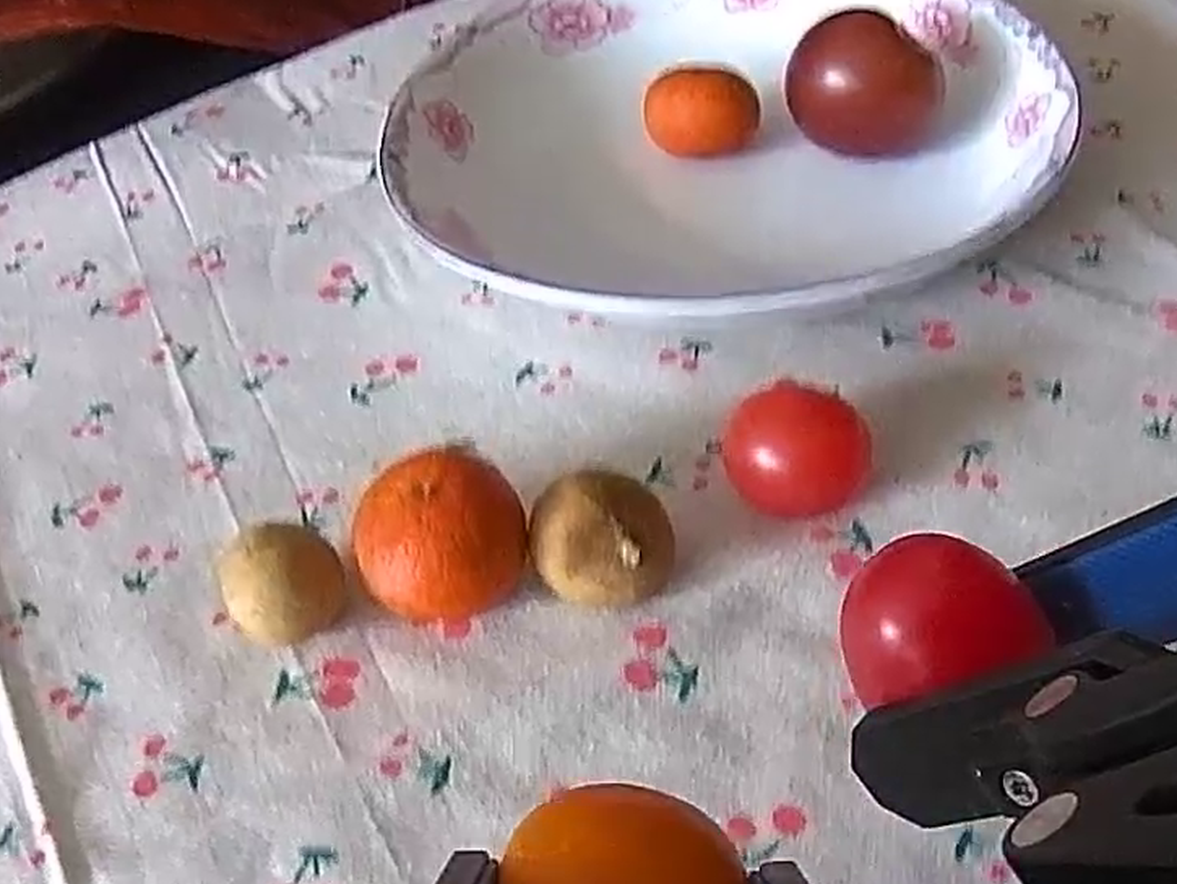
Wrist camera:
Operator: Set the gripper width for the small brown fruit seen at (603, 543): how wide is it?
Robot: 0.028 m
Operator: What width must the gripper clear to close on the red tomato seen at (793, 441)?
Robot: 0.030 m
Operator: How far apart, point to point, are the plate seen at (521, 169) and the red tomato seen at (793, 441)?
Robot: 0.138 m
